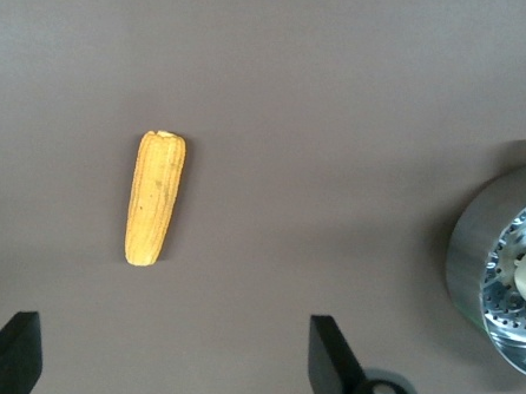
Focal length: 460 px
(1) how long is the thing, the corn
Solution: The maximum extent of the corn is roughly 153mm.
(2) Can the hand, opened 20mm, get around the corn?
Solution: No
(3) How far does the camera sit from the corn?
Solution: Looking through the camera, the corn is about 492mm away.
